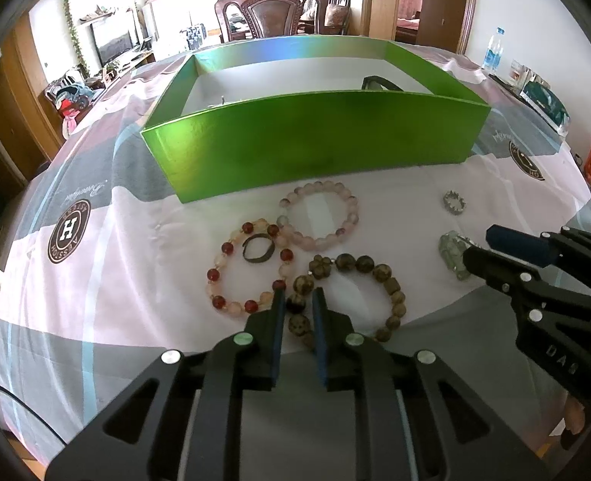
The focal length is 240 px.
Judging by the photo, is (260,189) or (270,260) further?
(260,189)

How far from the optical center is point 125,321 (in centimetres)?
12.1

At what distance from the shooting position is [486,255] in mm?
103

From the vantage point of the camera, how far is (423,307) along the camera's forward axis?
12.2cm

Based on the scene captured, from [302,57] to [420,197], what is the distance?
0.786 ft

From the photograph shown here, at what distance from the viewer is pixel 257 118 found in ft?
0.399

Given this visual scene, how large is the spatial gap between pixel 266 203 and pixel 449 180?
0.540ft

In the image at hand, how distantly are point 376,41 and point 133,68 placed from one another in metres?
4.270

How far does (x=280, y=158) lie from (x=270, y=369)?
0.425 feet

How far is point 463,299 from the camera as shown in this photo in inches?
4.80

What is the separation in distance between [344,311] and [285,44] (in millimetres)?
308

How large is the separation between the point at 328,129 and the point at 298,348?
132 millimetres

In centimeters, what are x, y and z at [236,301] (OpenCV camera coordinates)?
(-3.4, 3.5, 13.0)

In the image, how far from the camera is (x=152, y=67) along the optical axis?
436 millimetres

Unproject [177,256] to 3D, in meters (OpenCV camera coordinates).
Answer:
(-0.080, 0.011, 0.145)

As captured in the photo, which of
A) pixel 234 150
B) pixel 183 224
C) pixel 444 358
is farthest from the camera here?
pixel 183 224

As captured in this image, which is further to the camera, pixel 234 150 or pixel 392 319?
pixel 234 150

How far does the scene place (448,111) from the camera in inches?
5.17

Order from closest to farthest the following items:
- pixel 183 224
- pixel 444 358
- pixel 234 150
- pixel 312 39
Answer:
pixel 444 358
pixel 234 150
pixel 183 224
pixel 312 39

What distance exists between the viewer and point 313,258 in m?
0.141

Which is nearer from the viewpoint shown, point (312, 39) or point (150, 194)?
point (150, 194)

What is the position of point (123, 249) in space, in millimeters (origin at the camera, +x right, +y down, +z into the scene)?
(-124, 8, 135)

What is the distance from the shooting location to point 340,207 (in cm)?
16.1
